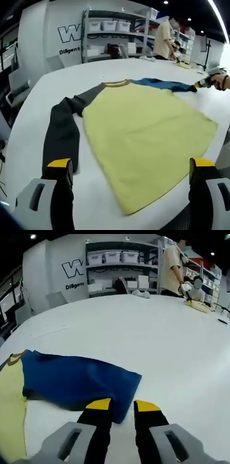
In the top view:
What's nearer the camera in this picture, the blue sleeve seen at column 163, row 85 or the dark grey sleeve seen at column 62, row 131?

The dark grey sleeve

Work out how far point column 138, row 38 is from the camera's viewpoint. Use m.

2.417 m

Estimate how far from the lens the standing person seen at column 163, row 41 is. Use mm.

1149 mm

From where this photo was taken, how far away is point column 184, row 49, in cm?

280.4 cm

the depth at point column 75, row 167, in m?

0.162 m

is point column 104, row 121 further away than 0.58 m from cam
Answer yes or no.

No

